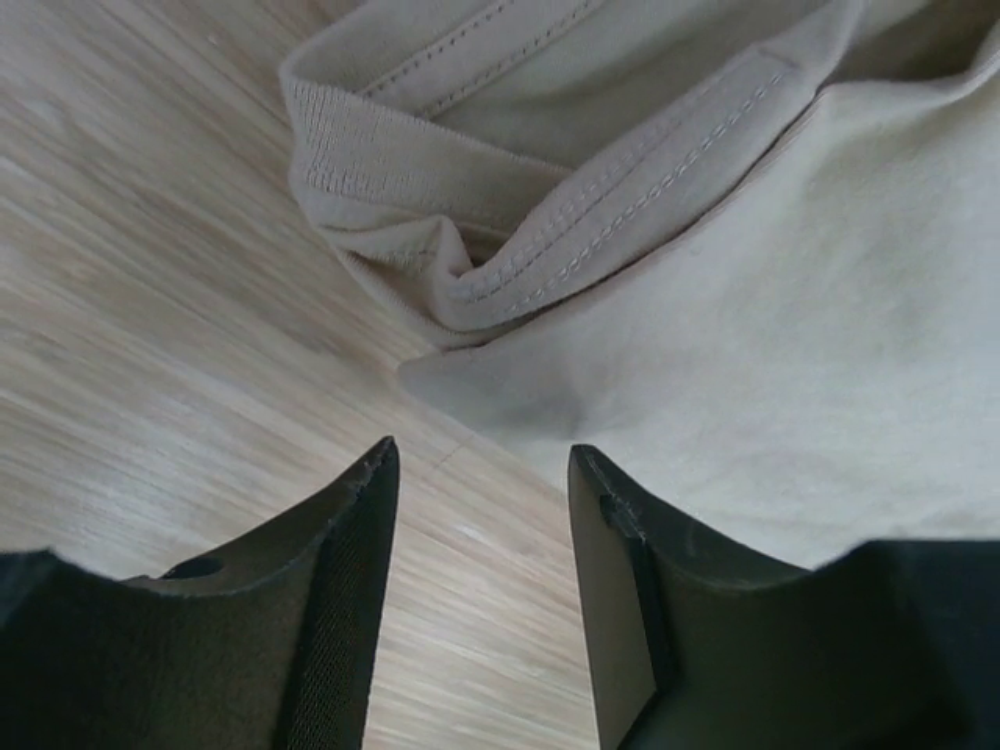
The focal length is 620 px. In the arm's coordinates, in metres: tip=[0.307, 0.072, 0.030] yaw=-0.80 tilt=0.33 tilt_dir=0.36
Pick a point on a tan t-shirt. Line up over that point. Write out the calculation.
Tan t-shirt: at (685, 235)
Going straight down, the gripper lands at: (480, 419)
Gap right in the image ≈ 0.042 m
Gap up in the image ≈ 0.053 m
Image right, in the arm's axes = (cos(yaw), sin(yaw)) = (cos(-0.80), sin(-0.80)) = (0.697, -0.717)
Image up, in the arm's axes = (-sin(yaw), cos(yaw)) = (0.717, 0.697)
Move = gap right × image right + gap up × image up = 0.042 × (0.697, -0.717) + 0.053 × (0.717, 0.697) = (0.067, 0.007) m
Goal = tip + move = (0.307, 0.072) + (0.067, 0.007) = (0.374, 0.079) m
Length of the move = √(0.067² + 0.007²) = 0.067 m
Already lined up (within 0.02 m)? 0.067 ≥ 0.02, so no
